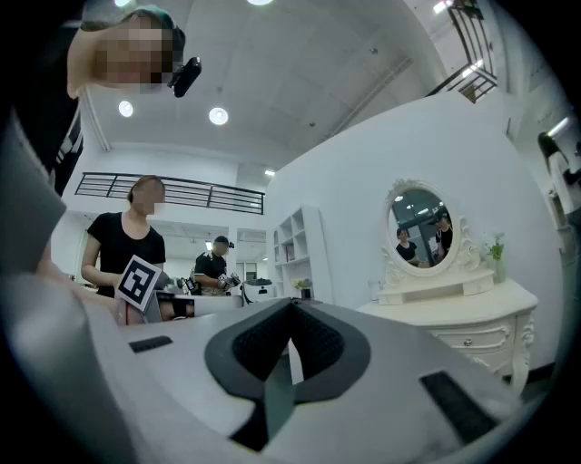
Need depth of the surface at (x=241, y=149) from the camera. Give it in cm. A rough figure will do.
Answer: 464 cm.
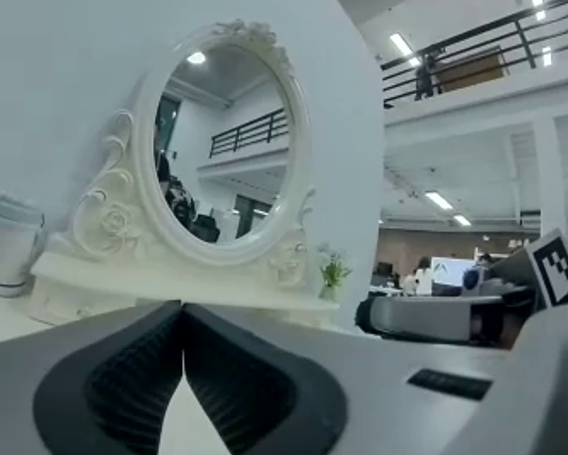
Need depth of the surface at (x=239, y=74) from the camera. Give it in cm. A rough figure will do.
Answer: 68 cm.
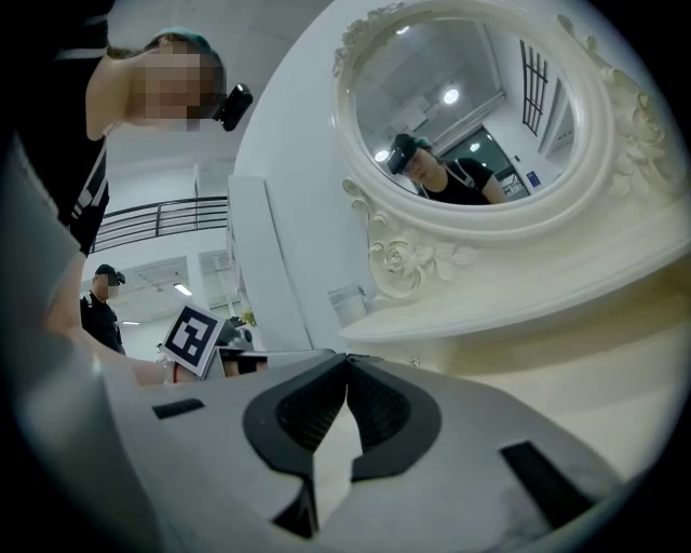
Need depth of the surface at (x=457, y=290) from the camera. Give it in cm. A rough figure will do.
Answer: 24 cm.
